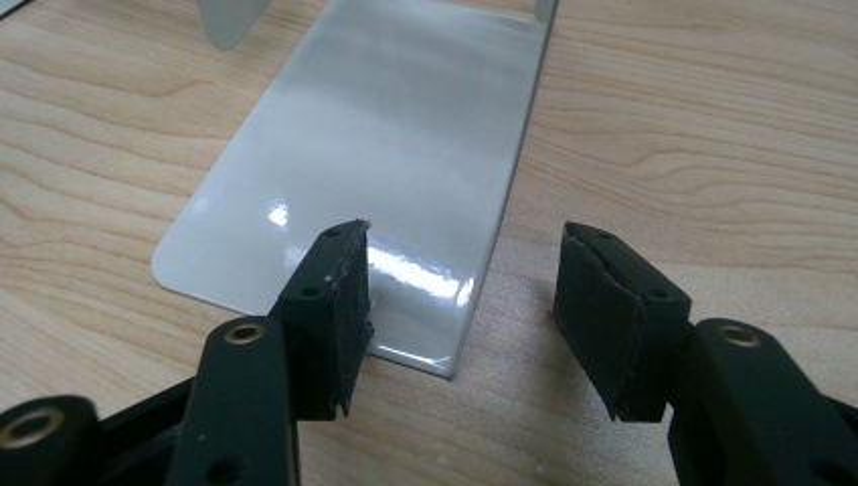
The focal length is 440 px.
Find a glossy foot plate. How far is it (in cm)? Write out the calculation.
Location: (379, 136)
Endpoints: (253, 110), (506, 191)
Span in the image = √((506 - 253)² + (191 - 110)²) = 266 px
Actual span ≈ 8.6 cm
Distance = focal length × actual span / span in the image = 440 × 8.6 / 266 = 14.2 cm
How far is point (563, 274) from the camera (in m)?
0.094
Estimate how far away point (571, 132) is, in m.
0.139
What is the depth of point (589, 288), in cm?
8.2
